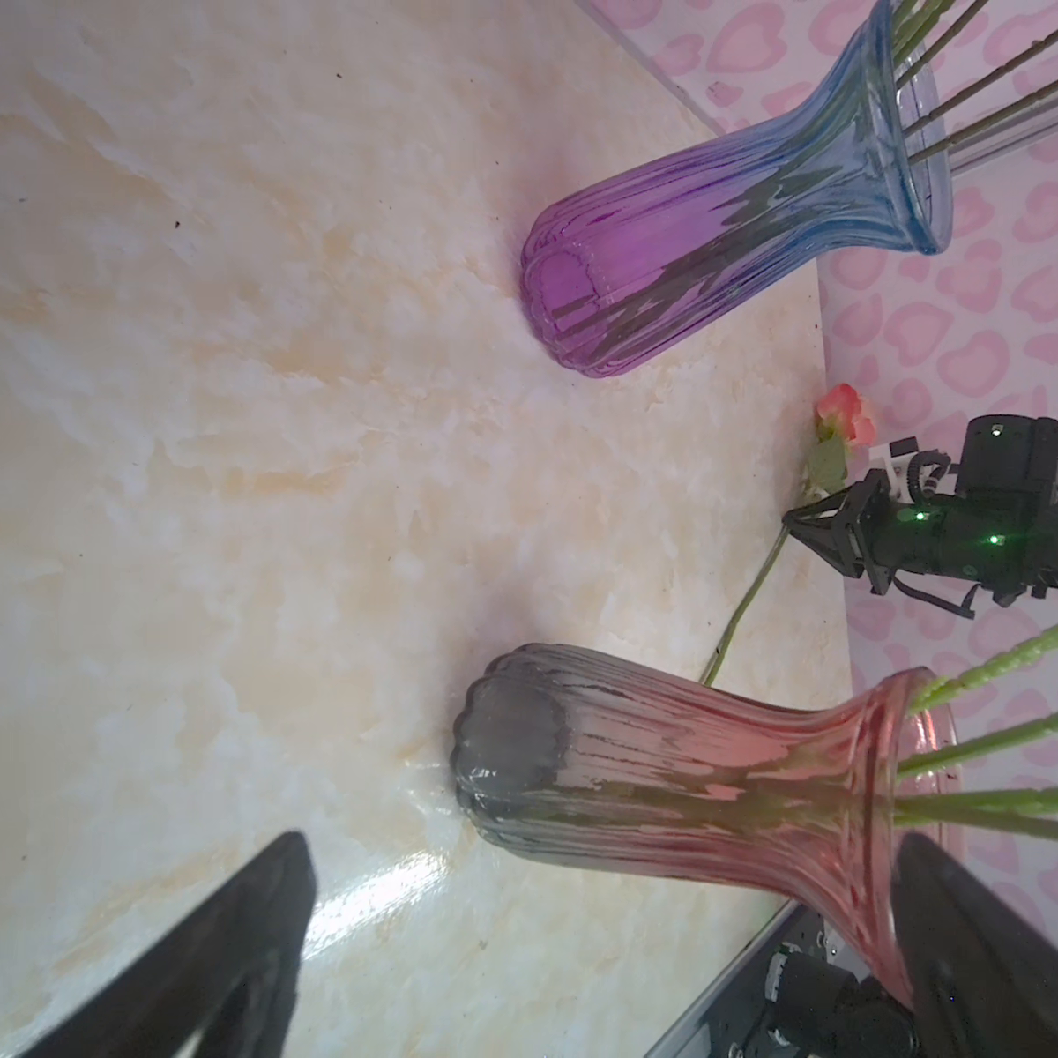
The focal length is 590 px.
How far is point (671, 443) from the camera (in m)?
0.484
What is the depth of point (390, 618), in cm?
29.2
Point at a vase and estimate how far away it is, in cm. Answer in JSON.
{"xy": [645, 255], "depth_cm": 32.8}
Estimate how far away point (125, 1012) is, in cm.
6.2
